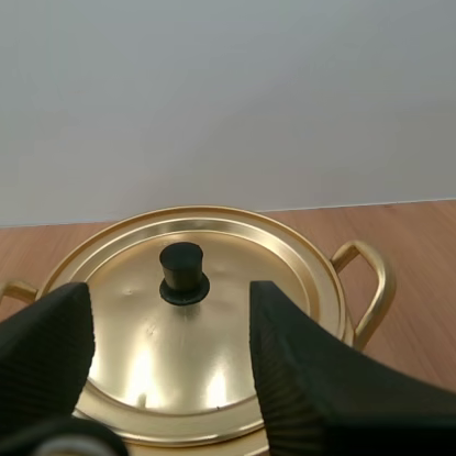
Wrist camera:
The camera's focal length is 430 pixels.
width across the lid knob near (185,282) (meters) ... 0.02
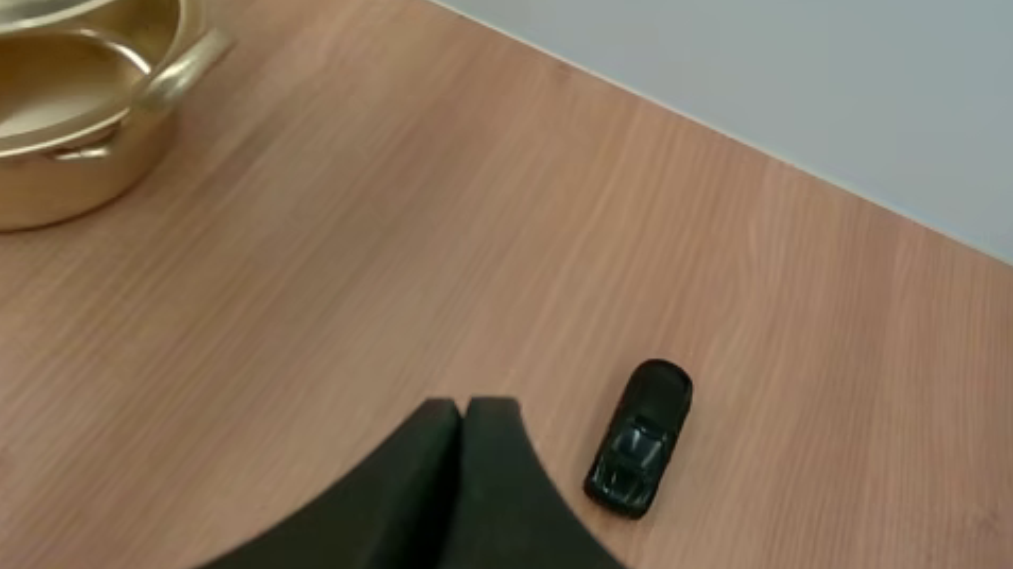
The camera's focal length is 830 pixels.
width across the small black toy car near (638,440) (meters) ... 0.03
